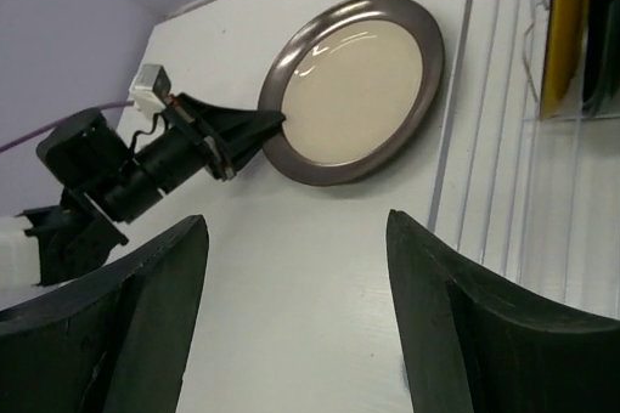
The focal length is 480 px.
(1) State whether the rack at pixel 580,208 appears left or right of the gripper.
Solution: right
(2) How far ahead, along the approach direction, is the rack at pixel 580,208 from the gripper fingers in cm?
Solution: 11.2
